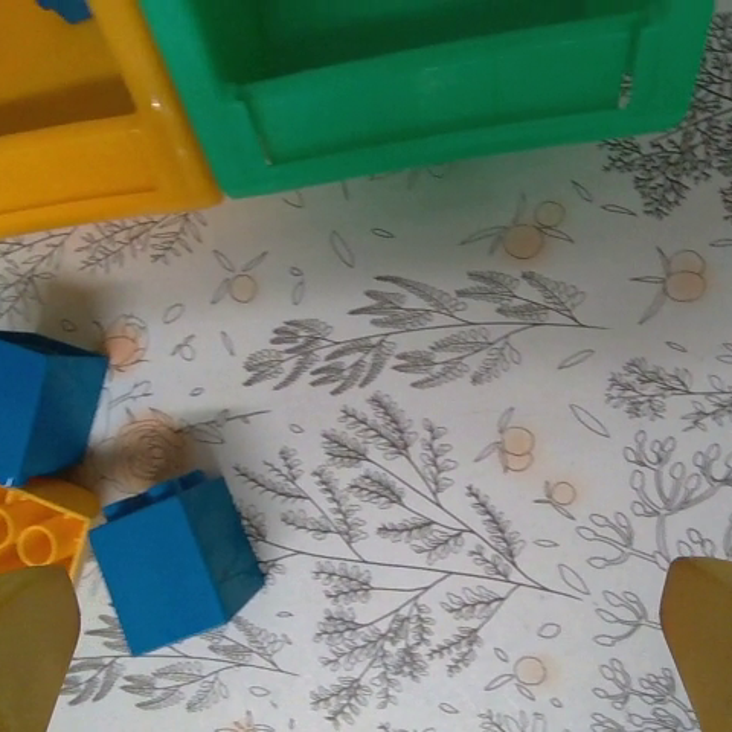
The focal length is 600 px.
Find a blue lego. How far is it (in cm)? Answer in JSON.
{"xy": [173, 560], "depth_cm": 16.5}
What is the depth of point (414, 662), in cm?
18.5
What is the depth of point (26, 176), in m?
0.163
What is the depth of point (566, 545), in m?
0.177
